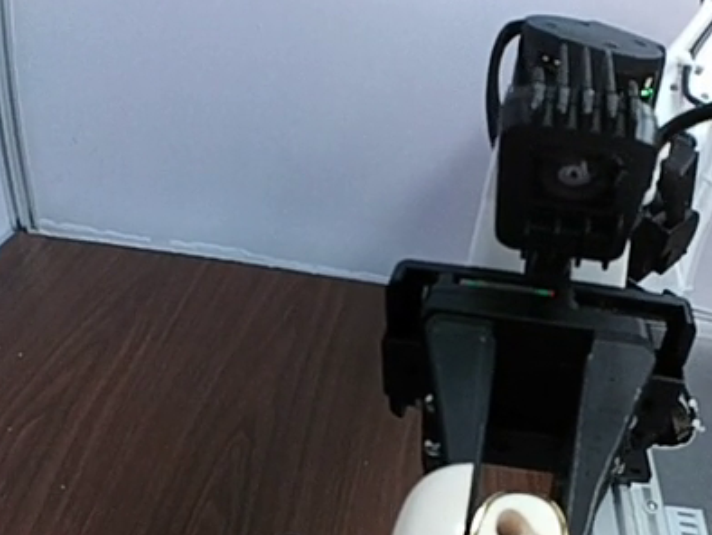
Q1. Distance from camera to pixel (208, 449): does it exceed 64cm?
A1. no

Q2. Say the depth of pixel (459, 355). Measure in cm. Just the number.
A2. 16.6

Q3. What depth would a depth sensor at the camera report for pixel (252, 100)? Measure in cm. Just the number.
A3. 68.2

